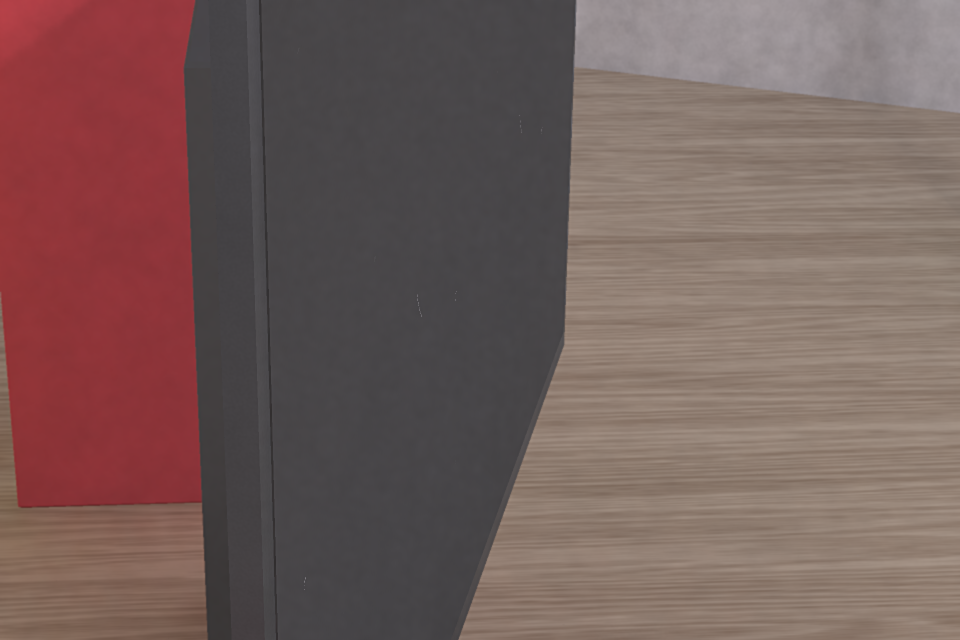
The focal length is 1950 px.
<question>The point at (233,144) is how far from the camera in cm? Tell me briefly.</question>
<answer>Looks like 40.7 centimetres.</answer>
<question>Check: the point at (225,120) nearer than 80 centimetres to camera? (yes/no)</question>
<answer>Yes.</answer>
<question>Distance of the point at (817,569) from the lens in cm? Answer in a sentence.</question>
<answer>I'd estimate 229.4 centimetres.</answer>
<question>Report the depth value at the point at (491,526). Give it in cm. Tell me briefly.</question>
<answer>79.6 centimetres, roughly.</answer>
<question>Camera-to-point at (167,416) range in cm? Answer in a sentence.</question>
<answer>The depth is 237.0 centimetres.</answer>
<question>The point at (665,275) is how far from the camera in cm? Tell me briefly.</question>
<answer>Roughly 318.4 centimetres from the viewpoint.</answer>
